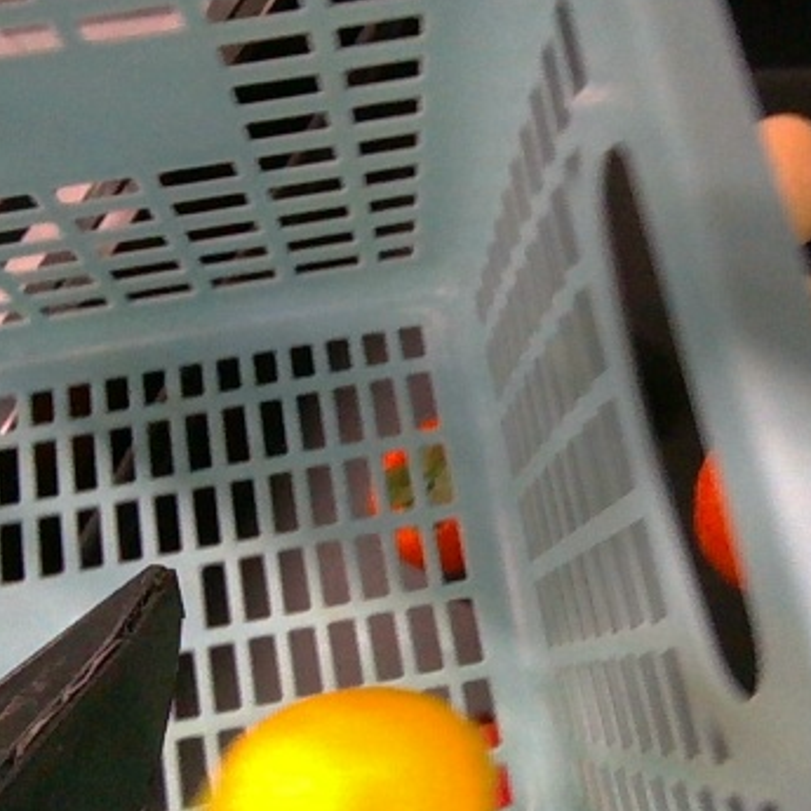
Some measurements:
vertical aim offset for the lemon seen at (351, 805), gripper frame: Down by 147 millimetres
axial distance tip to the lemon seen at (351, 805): 83 millimetres
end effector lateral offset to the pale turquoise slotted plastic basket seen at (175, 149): Left by 95 millimetres
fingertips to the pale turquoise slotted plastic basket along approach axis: 187 millimetres
